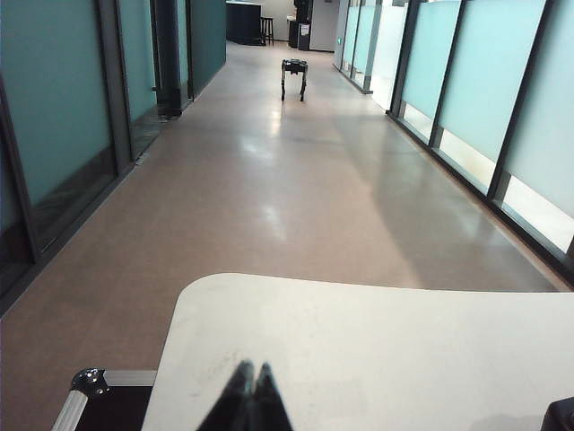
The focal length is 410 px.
- In terms of depth, which comes first from the camera: the spot at pixel (186, 283) or the spot at pixel (368, 117)?
- the spot at pixel (186, 283)
- For the log: distance between the spot at pixel (368, 117) and the white table near (404, 340)? (in cm) No need to be exact. Say it as you would aloud.
- four hundred forty centimetres
- From where this photo was taken, how far away is the spot at pixel (463, 60)? (in cm) No need to be exact. Say it as you would aloud.
- two hundred ninety-three centimetres
- I'd like to know the distance between the spot at pixel (186, 283) and the spot at pixel (478, 155). (in cm) No need to be exact. Say it as you would aloud.
- two hundred ten centimetres
- i need the depth for the white table near (404, 340)
(in cm) No need to be exact. Say it as you would aloud.
- thirty-six centimetres
- dist the spot at pixel (463, 60) to the spot at pixel (328, 101)? (in cm) No need to be exact. Say it as you would aloud.
- two hundred twenty-three centimetres
- Of the two, the spot at pixel (474, 110) and the spot at pixel (328, 101), which one is farther back?
- the spot at pixel (328, 101)
- What's the distance to the spot at pixel (478, 155) from the camera position? (in cm) No need to be exact. Say it as you would aloud.
- two hundred seventy-three centimetres
